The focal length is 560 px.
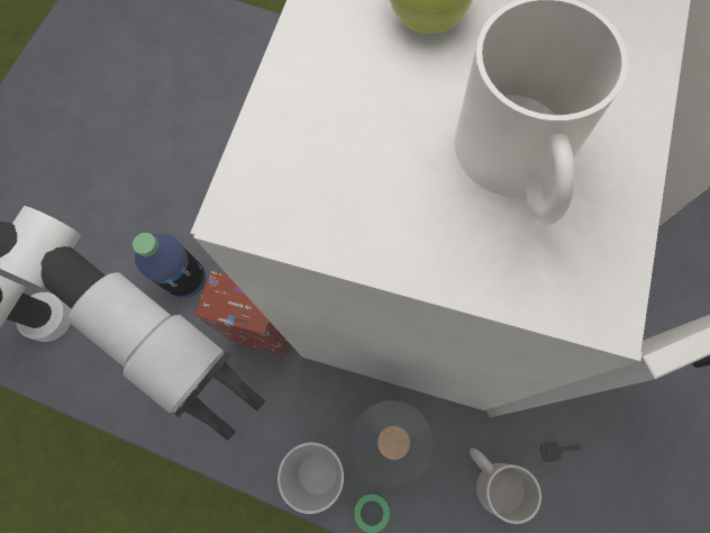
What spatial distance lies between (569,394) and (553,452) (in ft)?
1.265

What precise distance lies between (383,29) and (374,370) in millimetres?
470

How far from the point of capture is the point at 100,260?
0.929m

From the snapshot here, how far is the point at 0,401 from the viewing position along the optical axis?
1718mm

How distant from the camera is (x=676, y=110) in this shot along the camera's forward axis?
0.684 m

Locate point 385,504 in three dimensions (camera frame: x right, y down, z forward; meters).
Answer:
(0.043, 0.329, 0.782)

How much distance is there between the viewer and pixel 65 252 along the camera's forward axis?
1.742 ft

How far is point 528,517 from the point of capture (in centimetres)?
71.1

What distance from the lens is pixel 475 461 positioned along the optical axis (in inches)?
31.02

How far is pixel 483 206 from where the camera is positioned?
0.362m

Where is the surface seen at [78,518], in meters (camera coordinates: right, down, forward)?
(-0.781, 0.711, 1.610)

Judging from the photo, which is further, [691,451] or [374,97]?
[691,451]

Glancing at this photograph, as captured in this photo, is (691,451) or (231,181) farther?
(691,451)

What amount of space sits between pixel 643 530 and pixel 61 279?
0.797 metres

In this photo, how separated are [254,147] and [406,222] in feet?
0.380

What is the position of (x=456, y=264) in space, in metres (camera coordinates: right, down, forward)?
(0.064, -0.001, 0.351)

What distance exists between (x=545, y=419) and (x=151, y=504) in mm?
1248

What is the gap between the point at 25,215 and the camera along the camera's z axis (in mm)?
521

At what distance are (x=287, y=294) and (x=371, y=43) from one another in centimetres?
19.9

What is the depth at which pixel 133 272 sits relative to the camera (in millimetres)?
920
